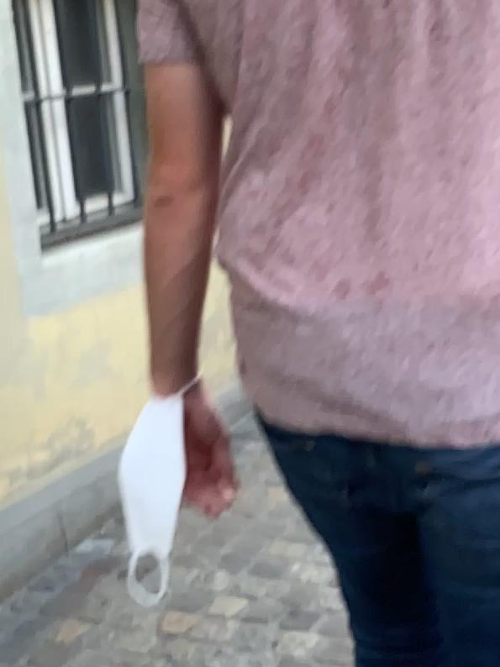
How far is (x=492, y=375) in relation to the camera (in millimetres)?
1367

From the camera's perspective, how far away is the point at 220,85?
1.42 m

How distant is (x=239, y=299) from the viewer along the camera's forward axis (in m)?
1.45

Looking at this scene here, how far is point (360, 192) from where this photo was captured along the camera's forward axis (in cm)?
136

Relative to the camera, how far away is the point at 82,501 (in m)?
3.48

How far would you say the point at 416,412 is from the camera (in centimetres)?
138

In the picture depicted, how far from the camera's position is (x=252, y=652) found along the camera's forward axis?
285 centimetres

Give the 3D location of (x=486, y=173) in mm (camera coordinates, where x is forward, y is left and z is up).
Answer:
(1343, -231, 157)

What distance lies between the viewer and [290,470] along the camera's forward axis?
1.53 metres

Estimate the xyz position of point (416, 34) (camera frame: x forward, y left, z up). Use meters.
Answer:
(1.31, -0.16, 0.29)

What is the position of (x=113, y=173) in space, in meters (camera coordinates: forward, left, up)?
(3.97, 0.40, 0.47)

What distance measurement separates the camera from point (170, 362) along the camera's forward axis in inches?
64.6
